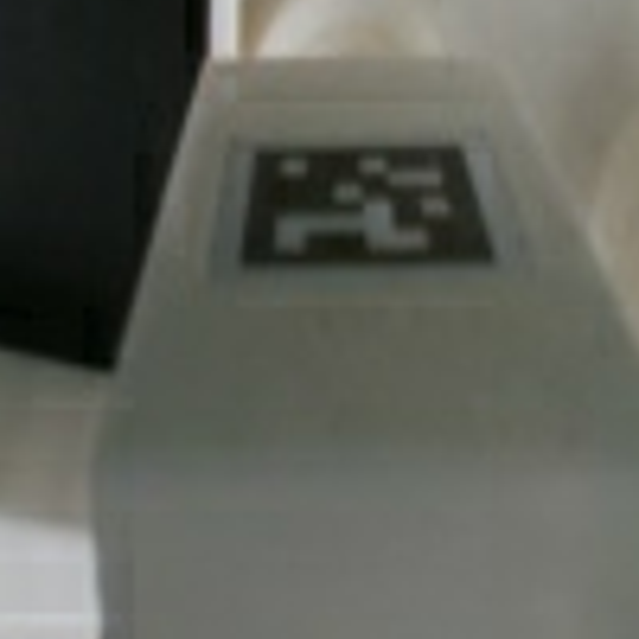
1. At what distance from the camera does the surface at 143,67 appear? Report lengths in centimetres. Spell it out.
seventeen centimetres
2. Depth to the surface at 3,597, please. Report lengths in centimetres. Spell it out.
fifteen centimetres
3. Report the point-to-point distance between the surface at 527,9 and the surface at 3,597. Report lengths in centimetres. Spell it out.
ten centimetres
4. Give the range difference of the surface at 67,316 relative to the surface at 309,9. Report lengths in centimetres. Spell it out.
four centimetres
